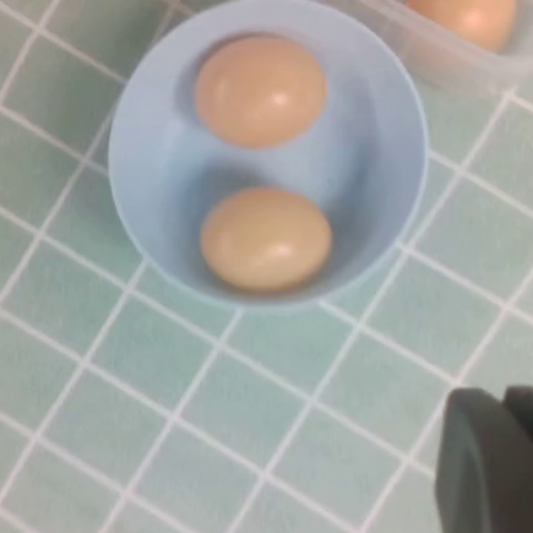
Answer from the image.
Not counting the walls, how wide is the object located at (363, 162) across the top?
0.115 meters
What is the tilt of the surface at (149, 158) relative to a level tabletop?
70°
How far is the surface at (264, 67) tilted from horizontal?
11°
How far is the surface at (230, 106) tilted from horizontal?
19°
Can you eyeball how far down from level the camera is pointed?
87°
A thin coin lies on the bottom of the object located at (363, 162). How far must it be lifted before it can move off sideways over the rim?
0.043 meters
